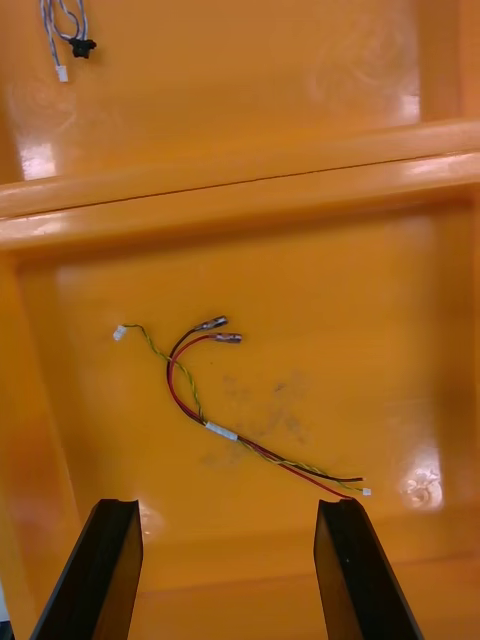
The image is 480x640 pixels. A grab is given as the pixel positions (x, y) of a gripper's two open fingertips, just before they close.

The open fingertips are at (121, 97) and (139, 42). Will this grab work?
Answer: No

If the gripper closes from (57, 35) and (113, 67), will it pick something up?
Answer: No

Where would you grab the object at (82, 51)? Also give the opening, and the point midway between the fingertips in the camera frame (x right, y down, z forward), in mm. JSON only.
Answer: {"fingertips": [[71, 79], [83, 19]], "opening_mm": 33, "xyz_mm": [-91, -159, 230]}

